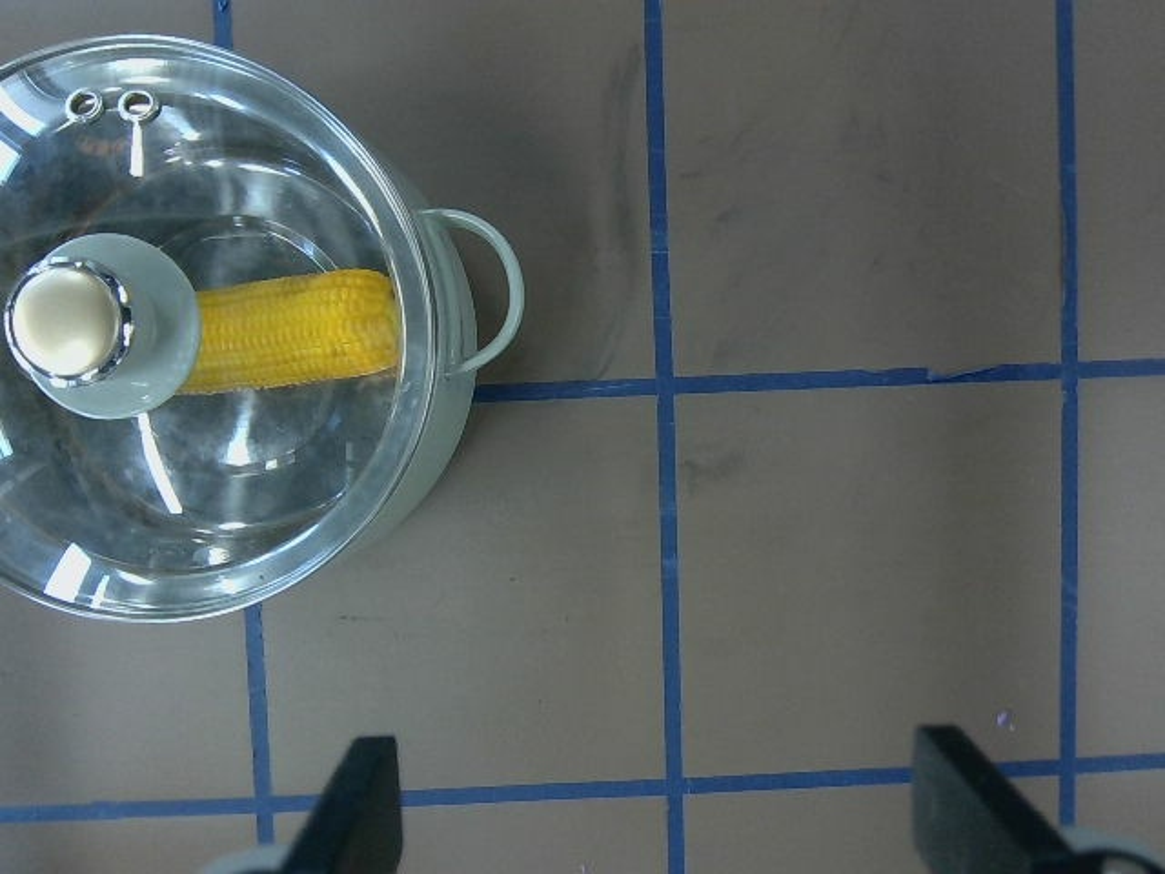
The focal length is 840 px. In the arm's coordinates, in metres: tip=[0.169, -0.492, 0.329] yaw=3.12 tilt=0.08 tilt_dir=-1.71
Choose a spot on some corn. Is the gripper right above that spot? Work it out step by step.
Corn: at (324, 326)
Where the gripper would land: (604, 530)
Error right in the picture ≈ -0.129 m
Error up in the picture ≈ 0.108 m
Picture right, in the arm's axes = (cos(yaw), sin(yaw)) = (cos(3.12), sin(3.12)) = (-1.000, 0.022)
Picture up, in the arm's axes = (-sin(yaw), cos(yaw)) = (-0.022, -1.000)
Move = error right × picture right + error up × picture up = -0.129 × (-1.000, 0.022) + 0.108 × (-0.022, -1.000) = (0.127, -0.111) m
Goal = tip + move = (0.169, -0.492) + (0.127, -0.111) = (0.296, -0.603) m
Length of the move = √(0.127² + (-0.111)²) = 0.169 m
Lined up (within 0.02 m)? 0.169 ≥ 0.02, so no
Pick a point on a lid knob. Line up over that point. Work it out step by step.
Lid knob: at (66, 314)
Where the gripper would land: (604, 530)
Error right in the picture ≈ -0.188 m
Error up in the picture ≈ 0.103 m
Picture right, in the arm's axes = (cos(yaw), sin(yaw)) = (cos(3.12), sin(3.12)) = (-1.000, 0.022)
Picture up, in the arm's axes = (-sin(yaw), cos(yaw)) = (-0.022, -1.000)
Move = error right × picture right + error up × picture up = -0.188 × (-1.000, 0.022) + 0.103 × (-0.022, -1.000) = (0.186, -0.107) m
Goal = tip + move = (0.169, -0.492) + (0.186, -0.107) = (0.355, -0.599) m
Length of the move = √(0.186² + (-0.107)²) = 0.215 m
Lined up before the move (within 0.02 m)? 0.215 ≥ 0.02, so no
